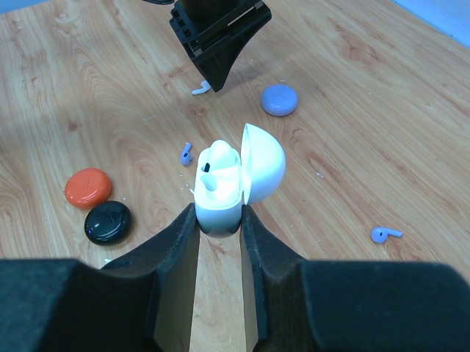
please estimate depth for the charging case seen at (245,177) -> 12 cm
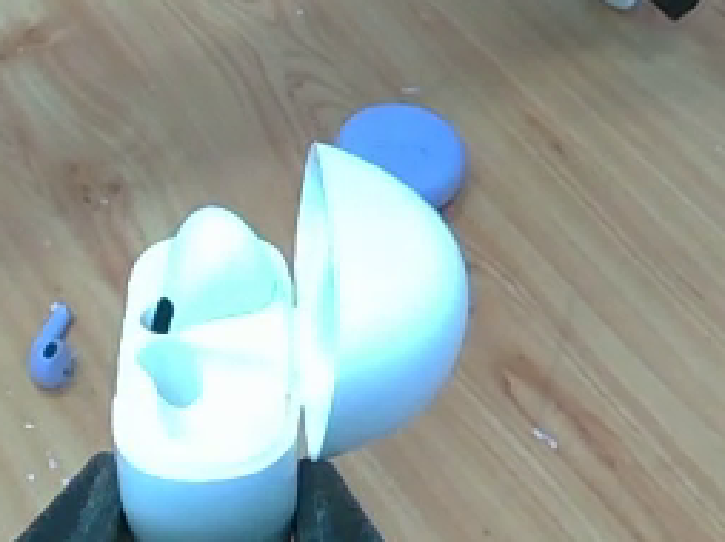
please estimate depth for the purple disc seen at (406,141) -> 41 cm
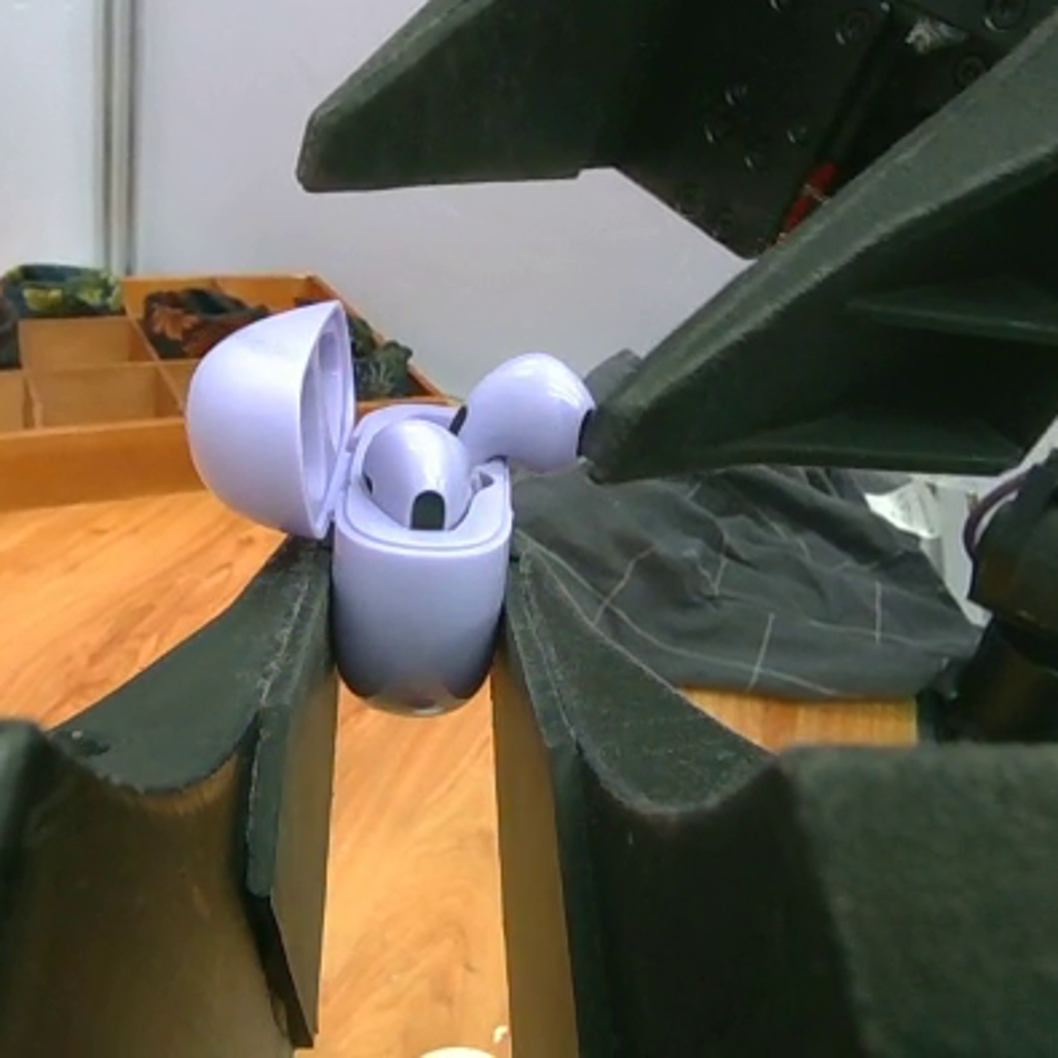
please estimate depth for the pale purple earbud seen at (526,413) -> 13 cm
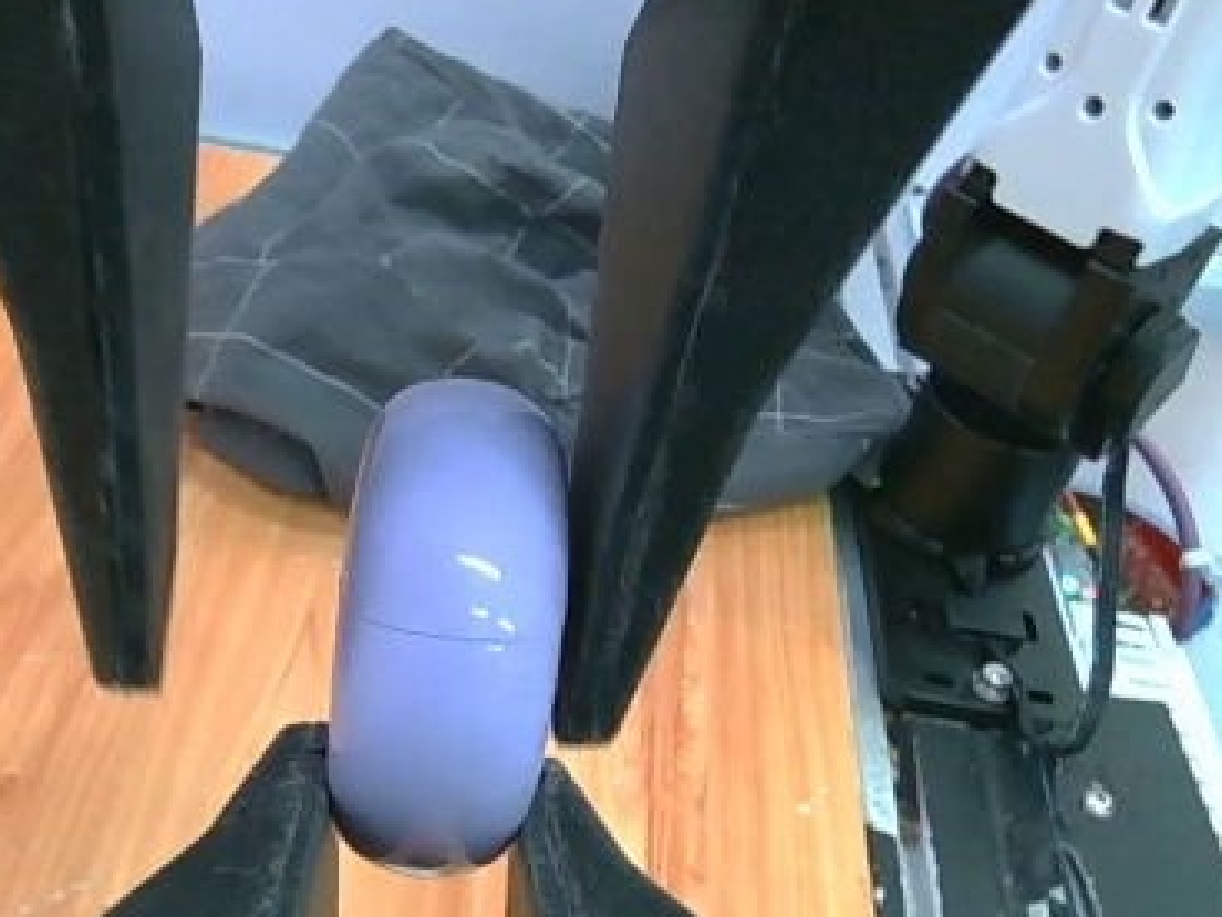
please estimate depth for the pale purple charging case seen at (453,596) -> 11 cm
